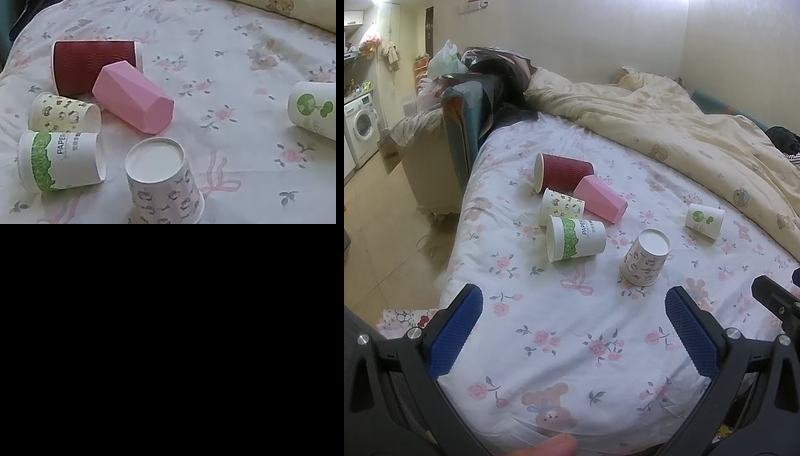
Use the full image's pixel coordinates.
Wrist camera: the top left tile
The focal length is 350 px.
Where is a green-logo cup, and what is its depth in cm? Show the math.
Location: (330, 114)
Opposite edges: (328, 139), (331, 82)
Apparent size = sqrt((331 - 328)^2 + (139 - 82)^2) = 57 px
True size: about 6.0 cm
Depth = focal length * true size / apparent size = 350 * 6.0 / 57 = 36.8 cm
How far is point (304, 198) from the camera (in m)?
0.321
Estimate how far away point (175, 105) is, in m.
0.452
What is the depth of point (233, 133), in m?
0.400
